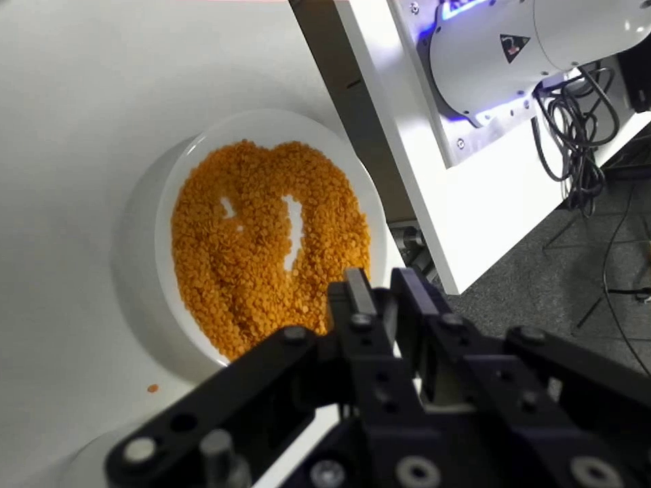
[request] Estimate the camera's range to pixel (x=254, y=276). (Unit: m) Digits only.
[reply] 0.31
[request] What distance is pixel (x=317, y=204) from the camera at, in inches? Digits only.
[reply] 14
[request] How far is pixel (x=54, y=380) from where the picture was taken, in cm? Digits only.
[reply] 25
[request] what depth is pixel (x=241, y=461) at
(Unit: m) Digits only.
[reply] 0.09
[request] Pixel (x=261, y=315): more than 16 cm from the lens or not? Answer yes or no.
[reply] Yes
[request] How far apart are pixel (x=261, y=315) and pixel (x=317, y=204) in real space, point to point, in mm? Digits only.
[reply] 92
